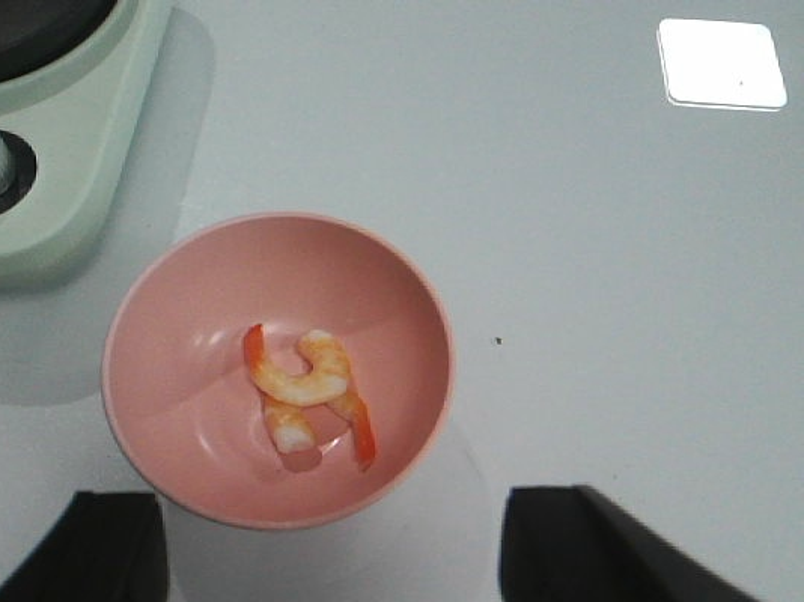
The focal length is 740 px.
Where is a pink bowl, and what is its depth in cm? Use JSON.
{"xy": [294, 271], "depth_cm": 33.1}
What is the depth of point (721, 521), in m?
0.31
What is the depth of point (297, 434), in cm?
31.4
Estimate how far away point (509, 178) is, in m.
0.40
